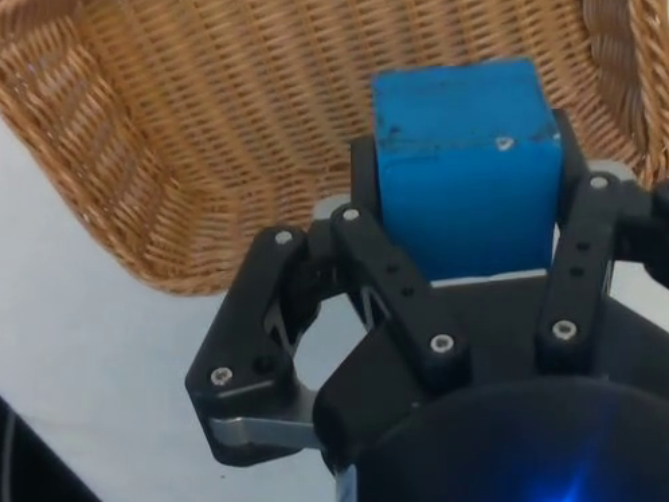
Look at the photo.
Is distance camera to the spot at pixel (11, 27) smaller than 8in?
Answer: No.
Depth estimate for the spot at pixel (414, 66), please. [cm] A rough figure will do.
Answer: About 41cm.
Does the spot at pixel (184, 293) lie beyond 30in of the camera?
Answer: No.
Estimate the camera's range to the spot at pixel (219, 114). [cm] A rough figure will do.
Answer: About 44cm.
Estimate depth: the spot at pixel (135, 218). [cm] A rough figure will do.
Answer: About 45cm.
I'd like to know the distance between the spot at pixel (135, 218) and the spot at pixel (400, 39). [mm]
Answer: About 173mm.
